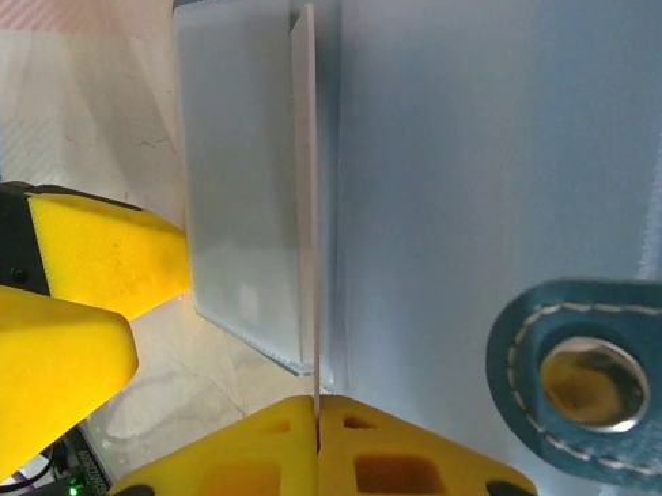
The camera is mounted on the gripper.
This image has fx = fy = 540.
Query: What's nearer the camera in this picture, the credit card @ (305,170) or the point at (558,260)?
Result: the point at (558,260)
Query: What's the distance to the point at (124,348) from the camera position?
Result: 11.4 cm
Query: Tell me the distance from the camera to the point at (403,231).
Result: 11.1 cm
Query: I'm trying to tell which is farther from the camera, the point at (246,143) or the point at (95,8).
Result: the point at (95,8)
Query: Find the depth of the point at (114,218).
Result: 17.9 cm
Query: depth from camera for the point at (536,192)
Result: 8.4 cm
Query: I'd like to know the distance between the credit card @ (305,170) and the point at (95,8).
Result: 17.5 cm
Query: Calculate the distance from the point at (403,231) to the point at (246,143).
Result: 5.0 cm
